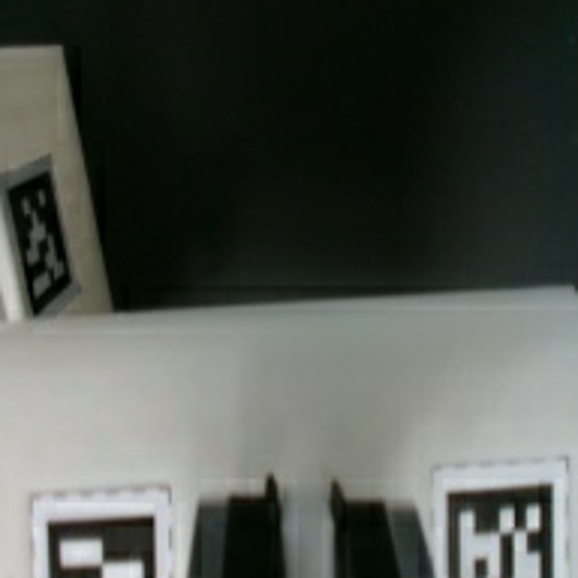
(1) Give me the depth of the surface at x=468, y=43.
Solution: roughly 145 mm
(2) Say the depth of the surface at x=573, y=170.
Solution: roughly 149 mm
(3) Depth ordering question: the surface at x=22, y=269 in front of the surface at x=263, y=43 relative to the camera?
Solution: yes
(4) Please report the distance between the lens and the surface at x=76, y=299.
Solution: roughly 142 mm
